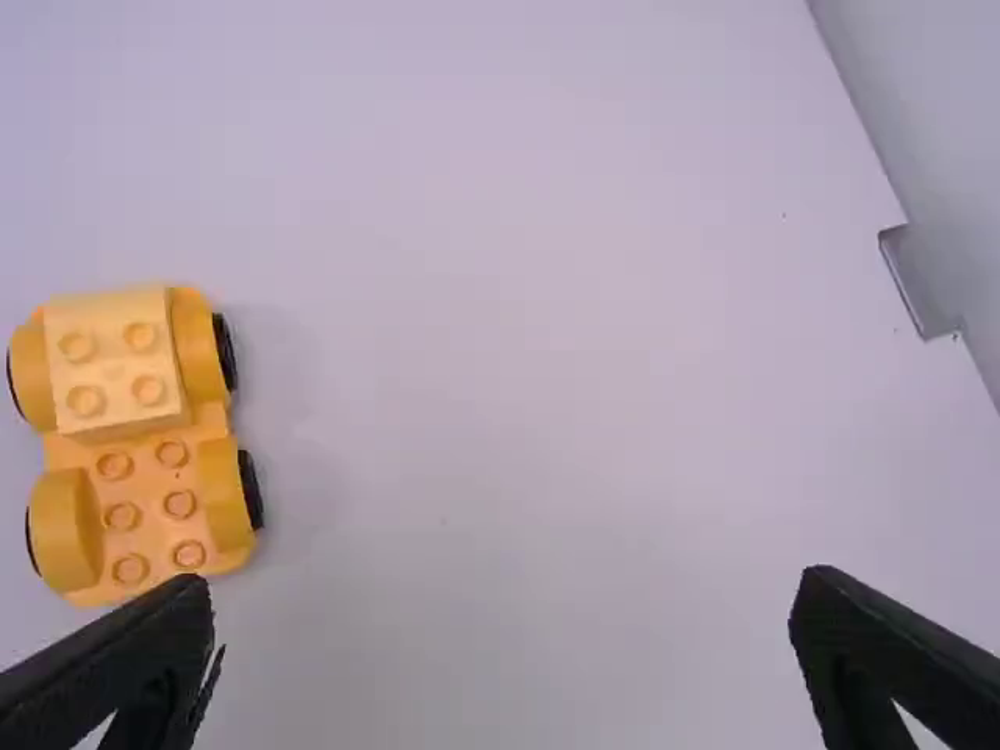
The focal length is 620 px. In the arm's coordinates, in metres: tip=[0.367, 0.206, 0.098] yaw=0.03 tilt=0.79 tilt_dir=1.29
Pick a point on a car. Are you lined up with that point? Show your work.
Car: at (164, 500)
Where the gripper would land if lowered vertically: (394, 584)
Gap right in the image ~ -0.074 m
Gap up in the image ~ 0.025 m
Image right, in the arm's axes = (cos(yaw), sin(yaw)) = (cos(0.03), sin(0.03)) = (1.000, 0.030)
Image up, in the arm's axes = (-sin(yaw), cos(yaw)) = (-0.030, 1.000)
Move = gap right * image right + gap up * image up = -0.074 * (1.000, 0.030) + 0.025 * (-0.030, 1.000) = (-0.075, 0.023) m
New position = tip + move = (0.367, 0.206) + (-0.075, 0.023) = (0.292, 0.229) m
Distance to move = sqrt((-0.075)**2 + 0.023**2) = 0.078 m
Lined up (within 0.02 m)? 0.078 >= 0.02, so no
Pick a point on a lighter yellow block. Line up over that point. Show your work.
Lighter yellow block: at (114, 364)
Where the gripper would land if lowered vertically: (394, 584)
Gap right in the image ~ -0.089 m
Gap up in the image ~ 0.062 m
Image right, in the arm's axes = (cos(yaw), sin(yaw)) = (cos(0.03), sin(0.03)) = (1.000, 0.030)
Image up, in the arm's axes = (-sin(yaw), cos(yaw)) = (-0.030, 1.000)
Move = gap right * image right + gap up * image up = -0.089 * (1.000, 0.030) + 0.062 * (-0.030, 1.000) = (-0.091, 0.059) m
New position = tip + move = (0.367, 0.206) + (-0.091, 0.059) = (0.276, 0.265) m
Distance to move = sqrt((-0.091)**2 + 0.059**2) = 0.108 m
Lined up before moving (within 0.02 m)? 0.108 >= 0.02, so no
